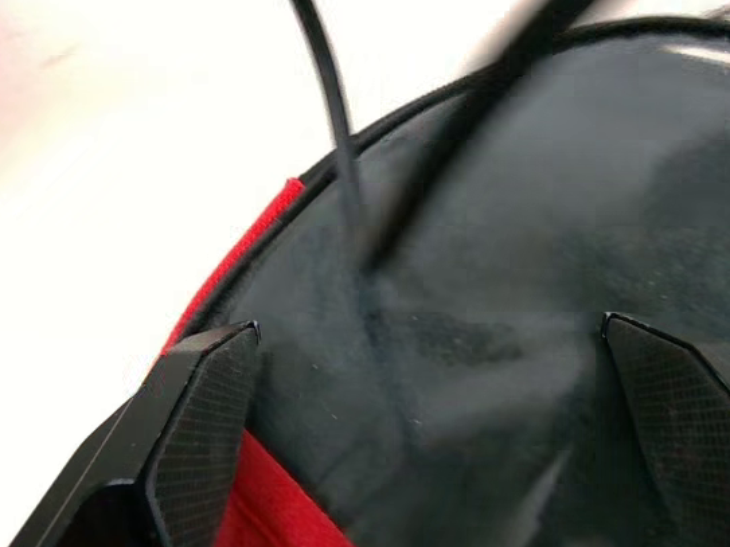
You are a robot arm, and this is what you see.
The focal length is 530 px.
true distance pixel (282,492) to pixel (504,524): 0.038 m
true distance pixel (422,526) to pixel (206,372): 0.045 m
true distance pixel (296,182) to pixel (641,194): 0.079 m
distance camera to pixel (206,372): 0.075 m
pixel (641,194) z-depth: 0.118 m
